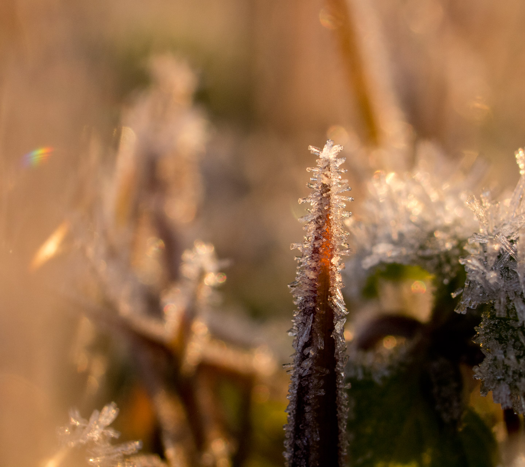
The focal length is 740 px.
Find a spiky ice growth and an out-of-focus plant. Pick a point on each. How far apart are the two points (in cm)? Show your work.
Spiky ice growth: pixel (318, 323), depth ≈ 6.2 cm
Out-of-focus plant: pixel (409, 334), depth ≈ 7.6 cm
Gap in the image plane ≈ 1.1 cm
Depth gap = 7.6 - 6.2 = 1.4 cm
Straight-line distance = √(gap in the image plane² + depth gap²) = √(1.1² + 1.4²) = 1.8 cm
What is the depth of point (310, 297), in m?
0.062
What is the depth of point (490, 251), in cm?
6.4
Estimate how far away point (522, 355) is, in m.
0.062
